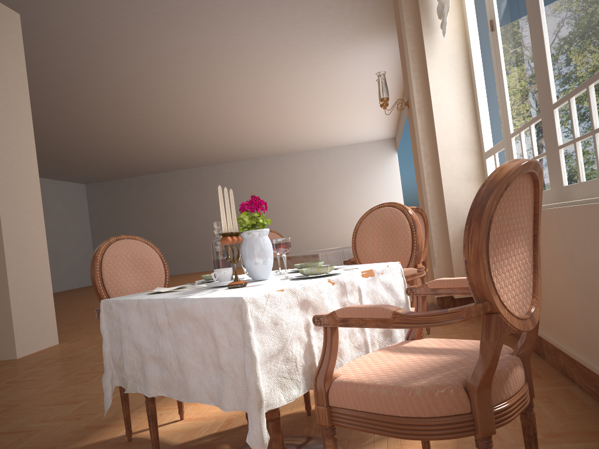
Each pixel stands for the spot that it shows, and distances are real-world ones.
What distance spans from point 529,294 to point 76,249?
20.3 m

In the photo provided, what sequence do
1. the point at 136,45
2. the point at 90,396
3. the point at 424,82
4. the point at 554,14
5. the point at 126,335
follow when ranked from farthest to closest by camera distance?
1. the point at 136,45
2. the point at 424,82
3. the point at 90,396
4. the point at 554,14
5. the point at 126,335

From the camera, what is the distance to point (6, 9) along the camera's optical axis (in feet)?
17.9

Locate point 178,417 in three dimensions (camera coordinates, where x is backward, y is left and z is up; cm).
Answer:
(-257, 60, -93)

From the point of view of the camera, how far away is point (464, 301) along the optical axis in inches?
173

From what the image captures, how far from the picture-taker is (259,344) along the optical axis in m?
1.35

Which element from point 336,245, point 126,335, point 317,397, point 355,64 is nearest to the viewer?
point 317,397

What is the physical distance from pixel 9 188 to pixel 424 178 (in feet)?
13.2

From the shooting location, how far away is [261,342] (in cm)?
135

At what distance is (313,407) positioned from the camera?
8.09ft

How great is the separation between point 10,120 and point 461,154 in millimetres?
4444

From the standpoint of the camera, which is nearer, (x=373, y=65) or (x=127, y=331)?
(x=127, y=331)

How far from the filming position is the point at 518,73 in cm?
311

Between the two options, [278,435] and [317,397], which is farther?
[278,435]

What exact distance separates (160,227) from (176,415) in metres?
18.2

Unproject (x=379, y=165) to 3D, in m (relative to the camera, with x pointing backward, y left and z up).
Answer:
(-18.91, -2.91, 2.39)

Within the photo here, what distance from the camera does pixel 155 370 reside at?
163 cm

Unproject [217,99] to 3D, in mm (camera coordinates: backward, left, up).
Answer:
(-11200, 1775, 2833)

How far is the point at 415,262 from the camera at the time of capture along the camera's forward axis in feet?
7.92

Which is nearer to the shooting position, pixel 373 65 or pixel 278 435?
pixel 278 435

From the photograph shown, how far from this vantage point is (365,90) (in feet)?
39.2

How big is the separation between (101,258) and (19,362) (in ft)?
10.1

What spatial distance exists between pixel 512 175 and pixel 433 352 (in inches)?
23.5
